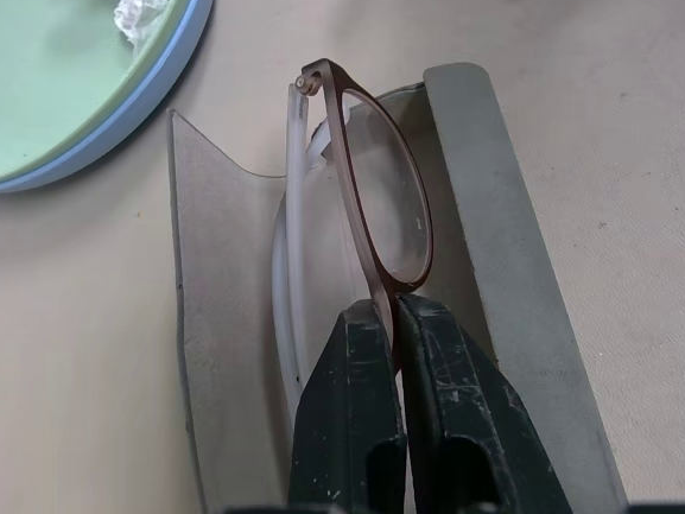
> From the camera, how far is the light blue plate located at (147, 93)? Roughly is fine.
about 18 centimeters
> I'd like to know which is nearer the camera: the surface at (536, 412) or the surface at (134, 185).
the surface at (536, 412)
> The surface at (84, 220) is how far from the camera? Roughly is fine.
about 19 centimeters
